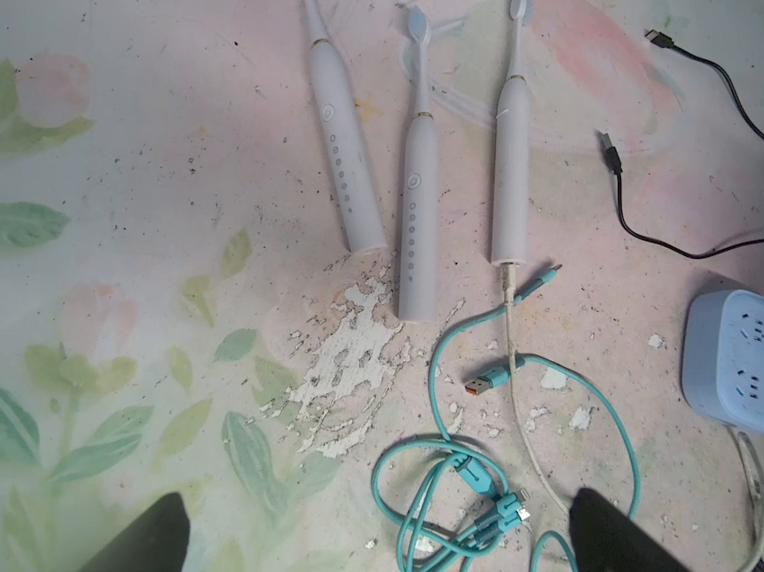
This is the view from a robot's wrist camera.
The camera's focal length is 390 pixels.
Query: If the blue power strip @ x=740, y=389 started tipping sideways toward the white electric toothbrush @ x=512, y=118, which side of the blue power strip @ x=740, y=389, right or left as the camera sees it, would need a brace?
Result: left
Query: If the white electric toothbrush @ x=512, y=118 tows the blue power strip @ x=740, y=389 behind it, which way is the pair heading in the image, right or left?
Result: left
